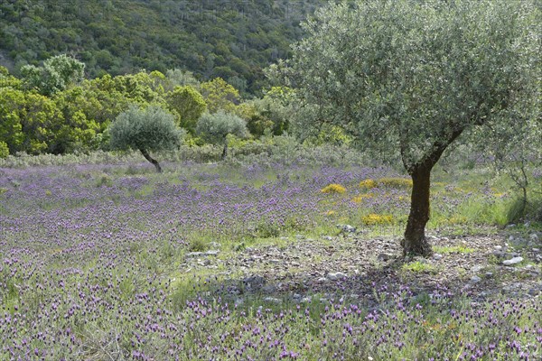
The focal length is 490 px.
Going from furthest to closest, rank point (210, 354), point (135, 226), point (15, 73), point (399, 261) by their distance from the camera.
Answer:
point (15, 73) > point (135, 226) > point (399, 261) > point (210, 354)

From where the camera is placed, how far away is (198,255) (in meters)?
10.1

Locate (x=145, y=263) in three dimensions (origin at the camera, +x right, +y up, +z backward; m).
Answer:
(-2.24, -1.50, -8.74)

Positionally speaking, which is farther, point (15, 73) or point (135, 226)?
point (15, 73)

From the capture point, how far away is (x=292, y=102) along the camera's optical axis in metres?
8.62

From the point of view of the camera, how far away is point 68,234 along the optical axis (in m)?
11.7

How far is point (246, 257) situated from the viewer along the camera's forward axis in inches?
383

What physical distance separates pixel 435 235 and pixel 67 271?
7870mm

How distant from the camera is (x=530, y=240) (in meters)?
10.3

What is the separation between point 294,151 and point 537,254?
21.0 metres

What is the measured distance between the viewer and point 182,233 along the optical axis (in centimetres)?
1162

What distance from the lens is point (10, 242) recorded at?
11141 mm

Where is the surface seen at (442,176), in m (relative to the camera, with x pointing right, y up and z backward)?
(7.34, 0.17, -20.92)

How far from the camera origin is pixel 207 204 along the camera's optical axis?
15.4 m

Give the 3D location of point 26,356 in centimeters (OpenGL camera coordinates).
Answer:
(-222, -161, -444)

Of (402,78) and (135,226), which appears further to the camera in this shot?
(135,226)

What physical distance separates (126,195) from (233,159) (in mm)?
13153

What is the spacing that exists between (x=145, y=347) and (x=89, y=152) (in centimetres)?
3971

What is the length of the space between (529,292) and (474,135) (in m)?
2.50

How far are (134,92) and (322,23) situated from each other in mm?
54447

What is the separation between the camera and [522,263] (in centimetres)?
866

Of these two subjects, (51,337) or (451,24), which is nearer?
(51,337)

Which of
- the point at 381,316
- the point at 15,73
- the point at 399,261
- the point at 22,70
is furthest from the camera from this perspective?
the point at 15,73
